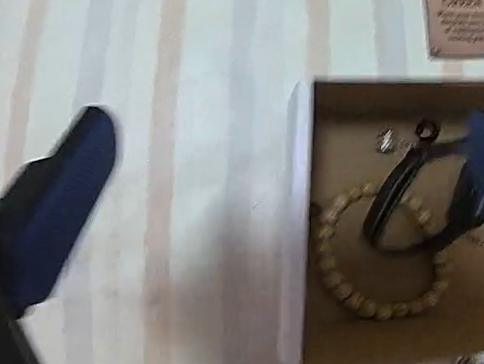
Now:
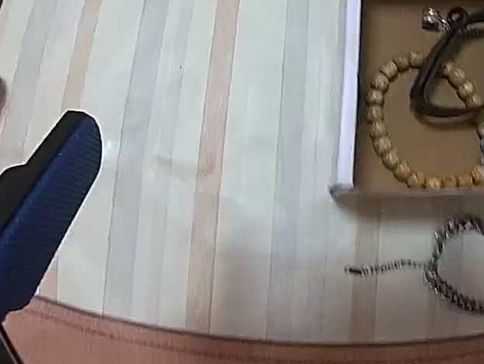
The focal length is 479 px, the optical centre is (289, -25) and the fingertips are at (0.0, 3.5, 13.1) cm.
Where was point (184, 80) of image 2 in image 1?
[123, 205]
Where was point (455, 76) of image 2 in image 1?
[411, 205]
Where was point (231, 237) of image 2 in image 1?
[184, 360]
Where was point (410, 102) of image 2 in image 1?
[362, 235]
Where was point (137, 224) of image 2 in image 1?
[92, 349]
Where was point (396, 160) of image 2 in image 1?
[347, 292]
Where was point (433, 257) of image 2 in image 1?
out of view
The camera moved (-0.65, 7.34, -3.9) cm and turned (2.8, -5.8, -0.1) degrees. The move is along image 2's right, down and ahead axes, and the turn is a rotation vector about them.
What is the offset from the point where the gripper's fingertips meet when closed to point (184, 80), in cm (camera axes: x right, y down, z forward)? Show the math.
Match in image 1: (123, 205)
Lens distortion: too large to triangulate
Estimated depth: about 25.8 cm
Right of the camera: about -5.9 cm
Down from the camera: about 5.8 cm
Offset = (right, down, depth) - fingertips = (-5.9, 5.8, 25.8) - (0.0, 3.5, 13.1) = (-5.9, 2.3, 12.7) cm
Between the fingers? no
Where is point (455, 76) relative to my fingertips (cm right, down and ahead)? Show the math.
Match in image 1: (411, 205)
Lens distortion: too large to triangulate
Estimated depth: about 24.8 cm
Right of the camera: about 9.1 cm
Down from the camera: about 5.5 cm
Offset = (right, down, depth) - fingertips = (9.1, 5.5, 24.8) - (0.0, 3.5, 13.1) = (9.1, 2.0, 11.7) cm
Between the fingers? no
